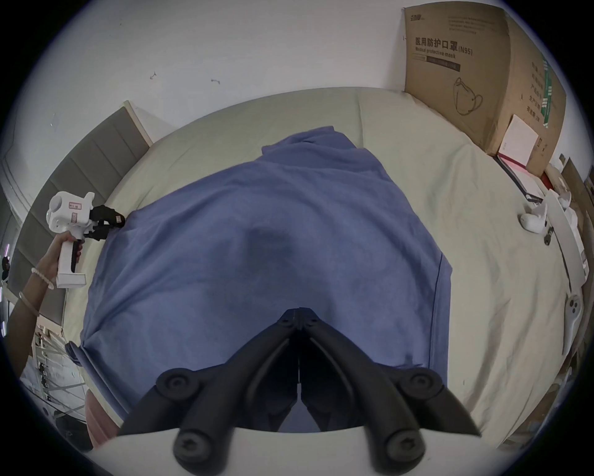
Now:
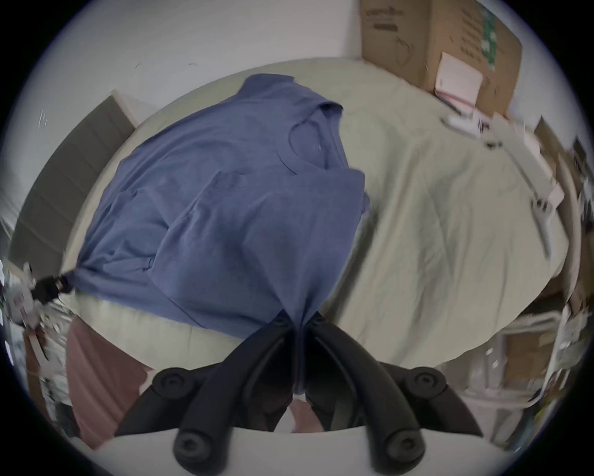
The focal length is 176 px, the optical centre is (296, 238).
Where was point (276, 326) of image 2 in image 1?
on the gripper
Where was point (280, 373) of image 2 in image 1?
on the gripper
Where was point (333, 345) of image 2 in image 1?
on the gripper
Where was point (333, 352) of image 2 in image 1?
on the gripper
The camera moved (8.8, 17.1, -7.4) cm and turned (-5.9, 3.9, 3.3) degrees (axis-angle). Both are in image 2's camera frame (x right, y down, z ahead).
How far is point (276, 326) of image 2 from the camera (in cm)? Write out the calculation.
Match in image 1: it moves with the camera, so can't triangulate
Estimated depth ≈ 8.3 cm
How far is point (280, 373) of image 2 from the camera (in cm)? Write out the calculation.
Match in image 1: it moves with the camera, so can't triangulate
Estimated depth ≈ 6.6 cm
